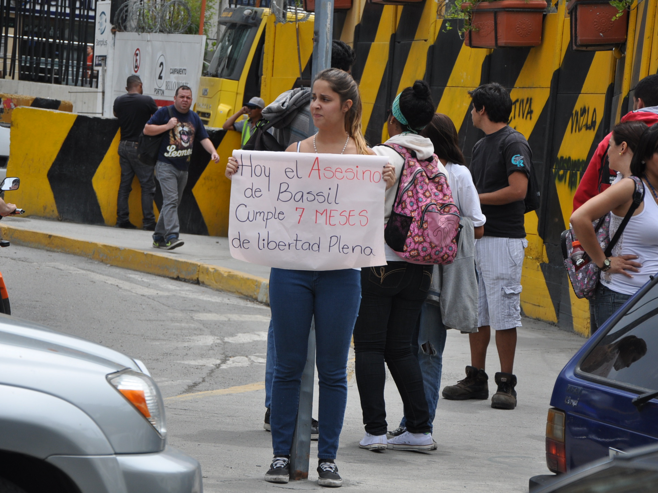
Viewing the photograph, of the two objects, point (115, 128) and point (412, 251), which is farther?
point (115, 128)

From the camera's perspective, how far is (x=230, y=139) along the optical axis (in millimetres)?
26820

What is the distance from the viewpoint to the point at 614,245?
8.73 metres

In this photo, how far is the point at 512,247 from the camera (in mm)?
11573

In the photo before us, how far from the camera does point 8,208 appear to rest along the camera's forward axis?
11244mm

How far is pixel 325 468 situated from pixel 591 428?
2.03 meters

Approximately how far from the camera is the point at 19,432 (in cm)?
464

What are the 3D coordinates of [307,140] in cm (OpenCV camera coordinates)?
(-10, -48, 802)

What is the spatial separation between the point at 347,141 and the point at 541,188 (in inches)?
403

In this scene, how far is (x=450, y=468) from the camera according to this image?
8.86 metres

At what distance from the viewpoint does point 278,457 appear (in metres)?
7.77

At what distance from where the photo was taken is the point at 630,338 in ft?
20.2

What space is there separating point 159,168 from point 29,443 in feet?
57.8

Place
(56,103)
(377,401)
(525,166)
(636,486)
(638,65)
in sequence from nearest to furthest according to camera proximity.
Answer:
(636,486)
(377,401)
(525,166)
(638,65)
(56,103)

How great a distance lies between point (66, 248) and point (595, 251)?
549 inches

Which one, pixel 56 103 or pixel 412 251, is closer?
pixel 412 251

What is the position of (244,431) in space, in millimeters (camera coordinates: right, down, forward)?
(-473, 1031, 9846)

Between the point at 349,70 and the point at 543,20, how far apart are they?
8586 mm

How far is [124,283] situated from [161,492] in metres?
13.9

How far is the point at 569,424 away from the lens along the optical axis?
20.2 feet

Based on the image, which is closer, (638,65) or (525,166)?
(525,166)

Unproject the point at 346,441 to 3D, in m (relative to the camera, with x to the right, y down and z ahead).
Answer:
(0.10, 1.08, 9.74)

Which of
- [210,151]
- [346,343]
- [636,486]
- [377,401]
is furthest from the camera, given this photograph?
[210,151]
